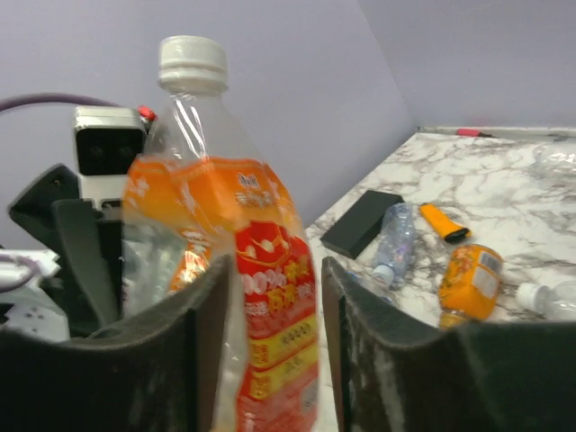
Guess how far the orange bottle seen at x=471, y=283 is from the lens. (Unit: inches) Return JSON. -> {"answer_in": 16.6}
How much do the fingers need to go left or right to get in line with the orange bottle seen at x=471, y=283, in inches? Return JSON. Count right as positive. -> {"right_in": 8.8}
